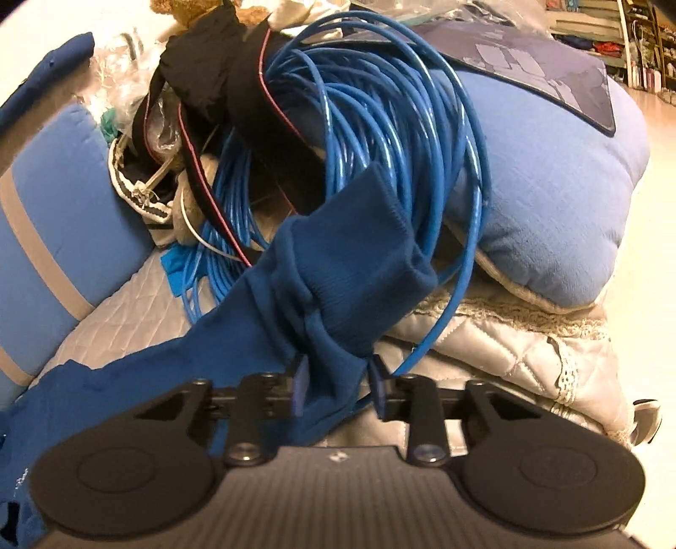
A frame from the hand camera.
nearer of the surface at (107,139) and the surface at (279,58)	the surface at (279,58)
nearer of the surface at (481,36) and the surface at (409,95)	the surface at (409,95)
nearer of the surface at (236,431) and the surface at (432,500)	the surface at (432,500)
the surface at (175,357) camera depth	25 cm
